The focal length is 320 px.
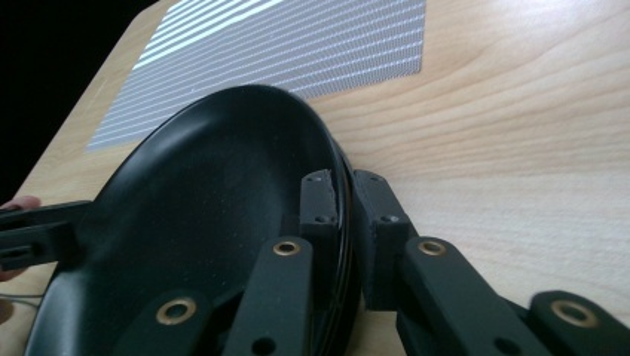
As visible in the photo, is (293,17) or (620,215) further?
(293,17)

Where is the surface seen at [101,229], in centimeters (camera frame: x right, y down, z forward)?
(-15.1, 3.7, 22.8)

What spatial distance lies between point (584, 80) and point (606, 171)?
0.046m

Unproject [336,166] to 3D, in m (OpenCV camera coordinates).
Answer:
(0.008, -0.004, 0.113)

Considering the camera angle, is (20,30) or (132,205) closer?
(132,205)

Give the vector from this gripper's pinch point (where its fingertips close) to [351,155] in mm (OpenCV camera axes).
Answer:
(13, -20, 81)

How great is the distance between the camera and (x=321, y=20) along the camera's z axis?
281 millimetres

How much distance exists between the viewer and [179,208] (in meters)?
0.217

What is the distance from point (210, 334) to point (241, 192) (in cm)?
14.3

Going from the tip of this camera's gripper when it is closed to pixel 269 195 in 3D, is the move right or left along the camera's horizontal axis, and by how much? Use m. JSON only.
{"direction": "left", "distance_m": 0.033}

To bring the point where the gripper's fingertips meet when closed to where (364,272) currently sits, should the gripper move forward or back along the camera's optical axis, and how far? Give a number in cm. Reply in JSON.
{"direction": "back", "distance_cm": 2.9}

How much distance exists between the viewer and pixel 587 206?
121 millimetres

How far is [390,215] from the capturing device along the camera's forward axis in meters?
0.078

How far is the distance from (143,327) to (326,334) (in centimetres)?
4.8

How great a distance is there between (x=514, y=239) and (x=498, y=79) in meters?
0.086

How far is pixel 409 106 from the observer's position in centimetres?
18.7

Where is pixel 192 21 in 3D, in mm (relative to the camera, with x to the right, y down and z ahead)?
(-175, -225, 462)

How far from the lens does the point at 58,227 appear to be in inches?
7.94

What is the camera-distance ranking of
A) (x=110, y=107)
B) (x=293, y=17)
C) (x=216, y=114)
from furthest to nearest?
(x=110, y=107) > (x=293, y=17) > (x=216, y=114)

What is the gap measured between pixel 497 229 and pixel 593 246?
0.031 metres

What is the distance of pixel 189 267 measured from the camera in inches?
7.53

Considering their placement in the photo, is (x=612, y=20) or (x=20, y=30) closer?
(x=612, y=20)

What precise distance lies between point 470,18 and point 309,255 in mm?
195

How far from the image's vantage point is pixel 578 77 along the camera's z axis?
5.72 inches

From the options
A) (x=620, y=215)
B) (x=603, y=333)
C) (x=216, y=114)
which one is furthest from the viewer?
(x=216, y=114)

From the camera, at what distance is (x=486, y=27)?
0.609ft

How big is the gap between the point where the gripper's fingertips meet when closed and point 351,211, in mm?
15
